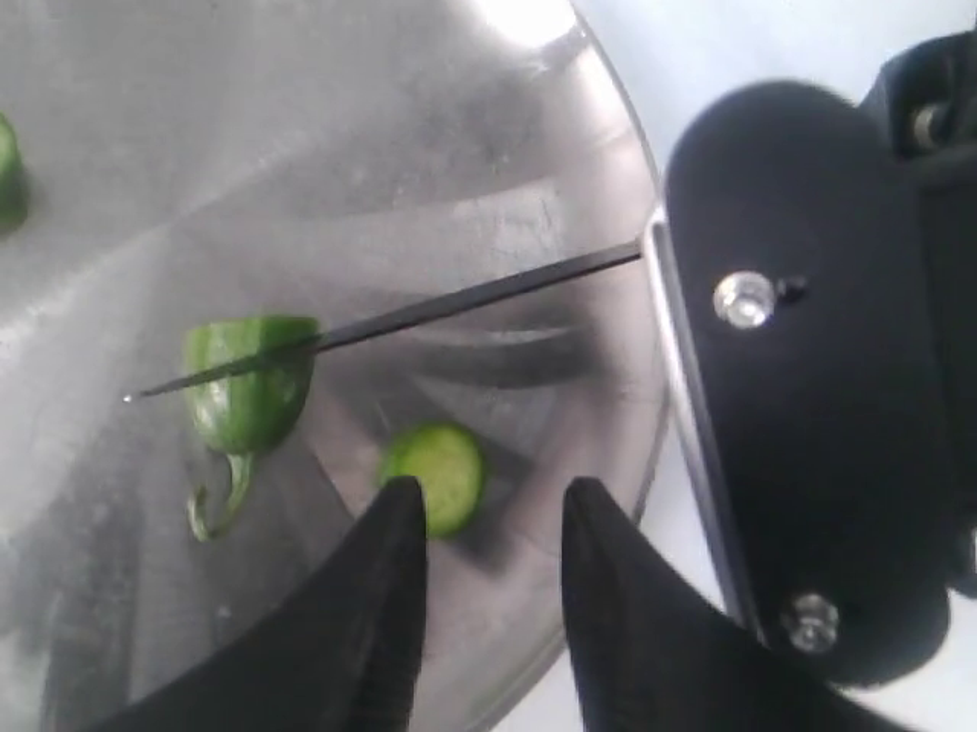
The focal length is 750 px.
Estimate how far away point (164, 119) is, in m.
0.179
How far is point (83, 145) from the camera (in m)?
0.169
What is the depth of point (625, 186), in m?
0.233
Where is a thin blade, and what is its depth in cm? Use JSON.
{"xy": [530, 281], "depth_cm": 20.6}
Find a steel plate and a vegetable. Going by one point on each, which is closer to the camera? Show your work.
Steel plate: pixel (338, 160), depth ≈ 19.5 cm
Vegetable: pixel (438, 453), depth ≈ 17.2 cm
Depths: 17.2 < 19.5
Answer: vegetable
